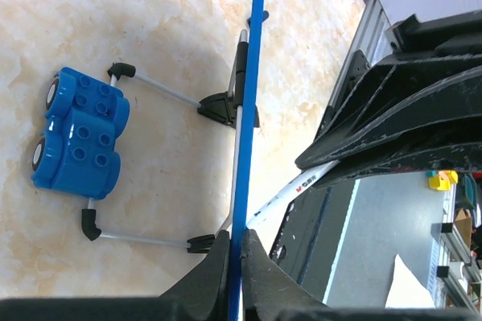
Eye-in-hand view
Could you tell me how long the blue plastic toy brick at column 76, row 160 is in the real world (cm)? Approx. 9.1 cm.
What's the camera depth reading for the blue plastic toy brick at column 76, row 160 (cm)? Approx. 23.7 cm.
